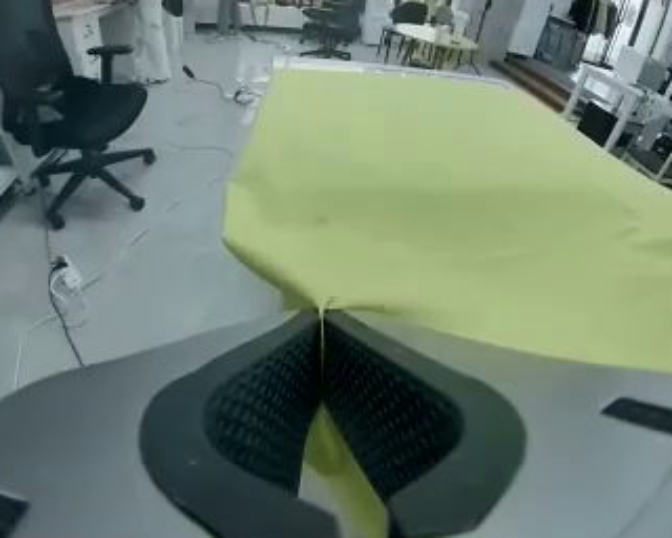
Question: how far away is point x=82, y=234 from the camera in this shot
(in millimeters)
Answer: around 1135 mm

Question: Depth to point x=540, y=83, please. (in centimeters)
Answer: around 337 cm

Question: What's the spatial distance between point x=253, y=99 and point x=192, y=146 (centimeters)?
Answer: around 77 cm

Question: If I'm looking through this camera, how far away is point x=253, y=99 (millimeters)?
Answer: around 2094 mm

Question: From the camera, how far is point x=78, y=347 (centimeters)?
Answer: around 90 cm

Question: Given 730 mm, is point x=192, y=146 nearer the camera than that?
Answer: no

